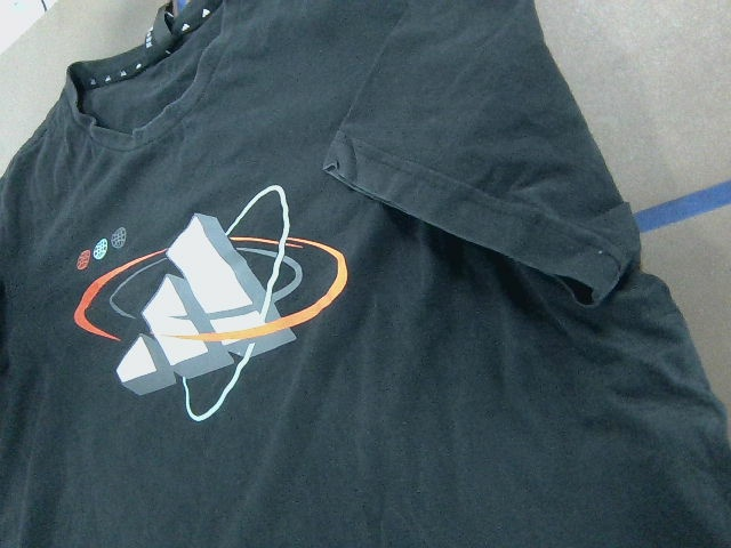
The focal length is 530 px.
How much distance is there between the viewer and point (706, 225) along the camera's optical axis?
229 mm

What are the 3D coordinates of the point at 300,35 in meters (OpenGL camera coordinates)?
(-0.044, 0.158, -0.354)

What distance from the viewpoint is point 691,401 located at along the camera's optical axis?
216 mm

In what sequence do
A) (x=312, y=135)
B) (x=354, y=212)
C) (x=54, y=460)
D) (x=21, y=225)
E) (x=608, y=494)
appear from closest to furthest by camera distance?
(x=608, y=494)
(x=354, y=212)
(x=312, y=135)
(x=54, y=460)
(x=21, y=225)

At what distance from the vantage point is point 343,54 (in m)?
0.33

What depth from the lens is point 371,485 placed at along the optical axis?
0.926 ft

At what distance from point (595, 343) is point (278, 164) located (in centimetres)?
22.1

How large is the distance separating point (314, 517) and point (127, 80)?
0.38 metres

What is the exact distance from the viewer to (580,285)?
0.755 ft

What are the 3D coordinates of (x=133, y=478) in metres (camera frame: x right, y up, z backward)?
(-0.166, -0.147, -0.375)

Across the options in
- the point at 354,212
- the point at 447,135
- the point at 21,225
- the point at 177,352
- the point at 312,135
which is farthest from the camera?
the point at 21,225

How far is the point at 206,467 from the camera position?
0.34 meters

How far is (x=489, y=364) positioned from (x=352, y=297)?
88 millimetres

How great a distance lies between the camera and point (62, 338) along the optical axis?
17.24 inches

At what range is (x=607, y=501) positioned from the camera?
0.745ft

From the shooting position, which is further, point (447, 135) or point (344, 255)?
point (344, 255)

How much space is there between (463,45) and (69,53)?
404 mm

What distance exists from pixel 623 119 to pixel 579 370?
0.396ft

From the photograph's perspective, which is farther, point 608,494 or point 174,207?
point 174,207

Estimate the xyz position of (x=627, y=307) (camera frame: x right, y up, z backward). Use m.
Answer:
(0.112, -0.015, -0.227)

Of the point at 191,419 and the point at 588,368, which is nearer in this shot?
the point at 588,368

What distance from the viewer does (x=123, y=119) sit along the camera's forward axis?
438mm

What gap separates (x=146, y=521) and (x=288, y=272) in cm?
20.2
